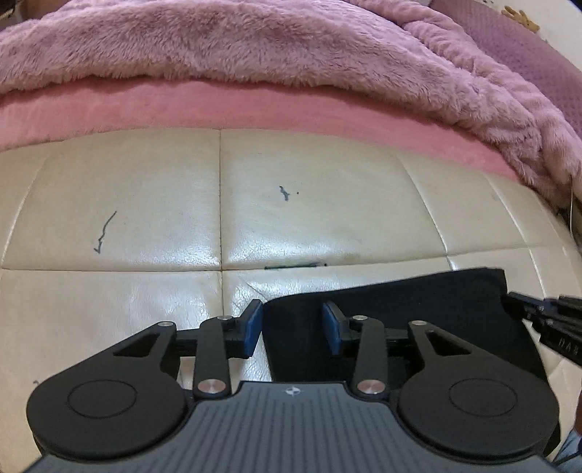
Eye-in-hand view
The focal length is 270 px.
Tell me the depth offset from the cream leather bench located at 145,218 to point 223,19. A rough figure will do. 37 millimeters
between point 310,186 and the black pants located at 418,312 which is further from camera Point 310,186
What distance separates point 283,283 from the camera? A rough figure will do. 178 millimeters
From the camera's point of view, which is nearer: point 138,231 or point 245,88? Point 138,231
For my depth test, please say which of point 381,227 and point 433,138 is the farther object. Point 433,138
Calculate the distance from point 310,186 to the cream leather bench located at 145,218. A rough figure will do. 139 millimeters
